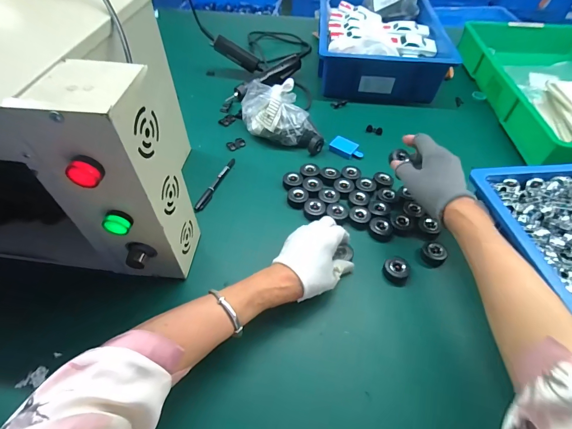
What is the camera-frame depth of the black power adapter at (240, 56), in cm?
78.7
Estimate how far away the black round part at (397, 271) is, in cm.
46.8
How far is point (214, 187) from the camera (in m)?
0.573
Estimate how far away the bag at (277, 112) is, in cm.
64.2
